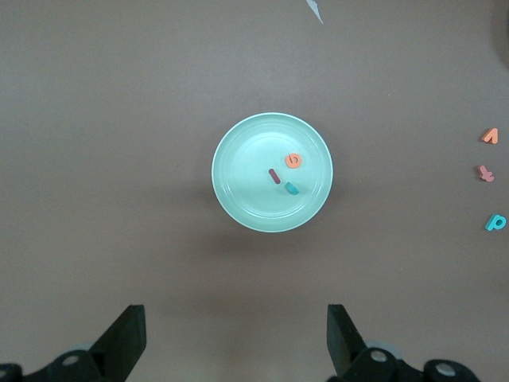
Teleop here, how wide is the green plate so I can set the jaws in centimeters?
19.6
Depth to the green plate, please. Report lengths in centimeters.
51.2
